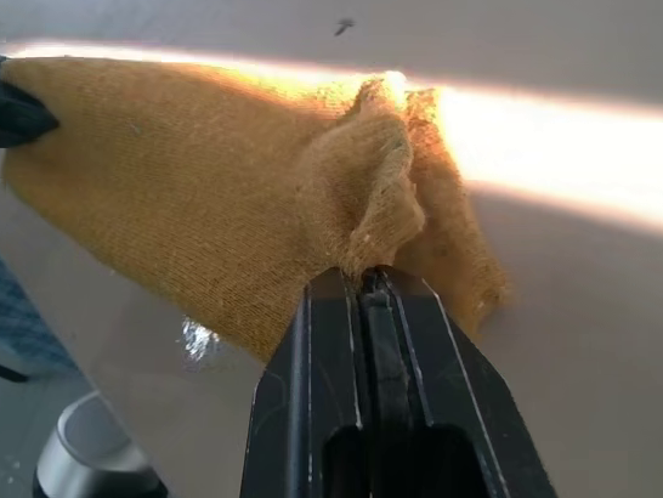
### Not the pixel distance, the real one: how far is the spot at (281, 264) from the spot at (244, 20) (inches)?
6.3 inches.

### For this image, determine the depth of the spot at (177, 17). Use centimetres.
25.0 centimetres.

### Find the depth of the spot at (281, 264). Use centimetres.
11.2 centimetres.

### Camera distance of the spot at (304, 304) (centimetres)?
7.5 centimetres.

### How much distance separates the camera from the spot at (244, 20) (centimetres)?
22.3 centimetres.

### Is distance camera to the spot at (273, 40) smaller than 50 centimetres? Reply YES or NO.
YES.

